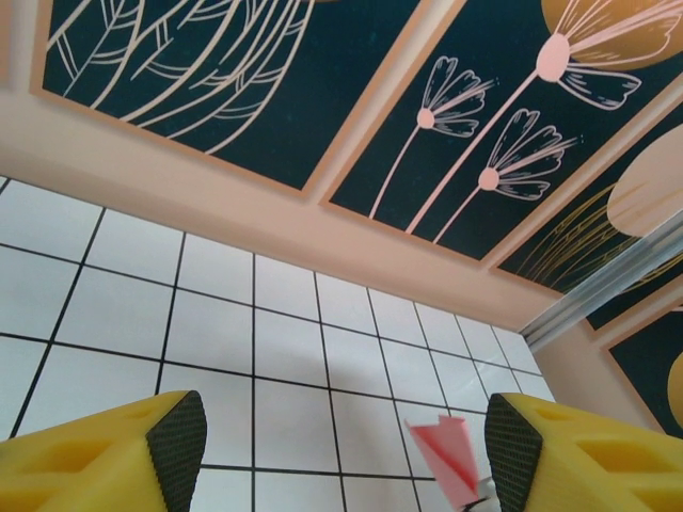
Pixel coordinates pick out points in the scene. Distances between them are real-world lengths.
Compute the norm of the vector from pixel (x=181, y=257) to pixel (x=553, y=443).
=> Roughly 523 millimeters.
Pixel (x=613, y=226) to pixel (x=376, y=488), how far?
=> About 596 millimeters, straight-line.
Which is closer to the camera if you compare pixel (x=297, y=476) and pixel (x=613, y=226)?
=> Pixel (x=297, y=476), by the look of it.
